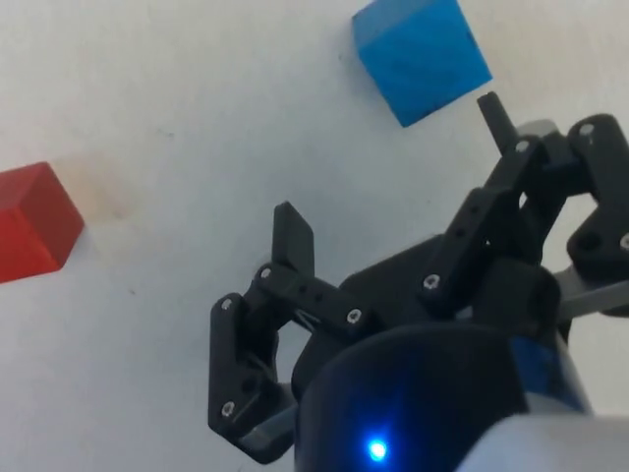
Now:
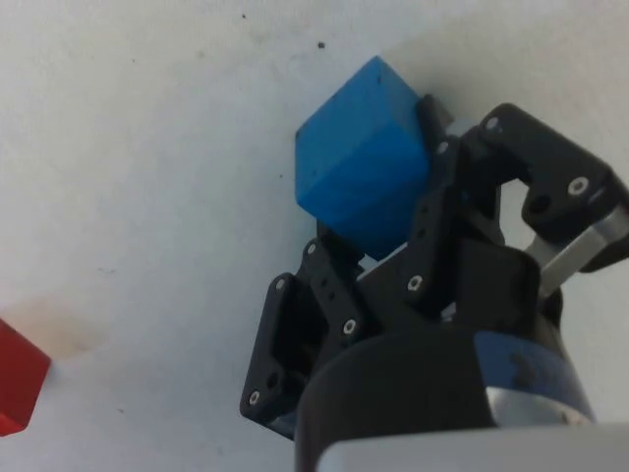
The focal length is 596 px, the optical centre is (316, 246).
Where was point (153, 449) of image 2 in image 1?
[151, 343]
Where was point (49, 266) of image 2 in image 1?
[113, 118]
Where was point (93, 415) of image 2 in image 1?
[105, 293]
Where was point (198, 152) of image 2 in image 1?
[275, 20]
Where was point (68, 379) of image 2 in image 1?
[93, 247]
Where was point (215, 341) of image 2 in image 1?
[240, 224]
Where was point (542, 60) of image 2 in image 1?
out of view
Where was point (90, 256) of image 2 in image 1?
[153, 112]
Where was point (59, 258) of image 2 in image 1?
[125, 110]
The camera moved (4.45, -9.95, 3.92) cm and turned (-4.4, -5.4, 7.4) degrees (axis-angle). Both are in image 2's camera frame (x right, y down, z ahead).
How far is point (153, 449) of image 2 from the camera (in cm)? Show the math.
Match in image 1: (151, 343)
Lens distortion: small
Corrected for the turn = (151, 343) rotated by (4.4, 5.4, -7.4) degrees = (222, 311)
Parallax in y = 311 - 449 = -138 px
Pixels from centre = 311 - 246 = 65 px
Depth = (focal length * move down - pixels from centre * move ahead) / parallax = (596 * (-9.95) - 65 * 3.92) / (-138) = (-5930.2 - 254.8) / (-138) = -6185 / (-138) = 44.8 cm
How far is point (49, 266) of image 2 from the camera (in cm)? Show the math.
Match in image 1: (113, 118)
Lens distortion: small
Corrected for the turn = (113, 118) rotated by (4.4, 5.4, -7.4) degrees = (153, 97)
Parallax in y = 97 - 266 = -169 px
Pixels from centre = 97 - 246 = -149 px
Depth = (focal length * move down - pixels from centre * move ahead) / parallax = (596 * (-9.95) - (-149) * 3.92) / (-169) = (-5930.2 - (-584.08)) / (-169) = -5346.12 / (-169) = 31.6 cm
